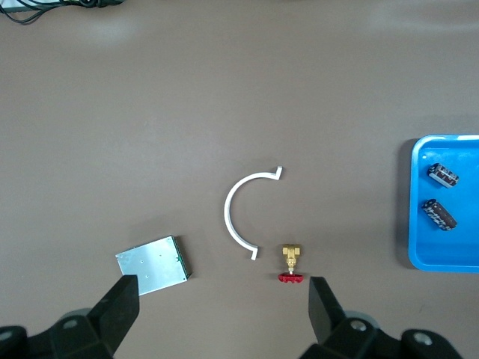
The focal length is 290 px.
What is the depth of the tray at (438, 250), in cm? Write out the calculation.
True size ≈ 25.9 cm
Edge pixels: (443, 135), (443, 271)
Size in pixels = 271 − 135 = 136 px
Depth = focal length × true size ÷ size in pixels = 290 × 25.9 ÷ 136 = 55.2 cm
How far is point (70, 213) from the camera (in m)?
0.648
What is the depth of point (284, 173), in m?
0.603
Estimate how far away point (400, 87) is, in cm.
57.5
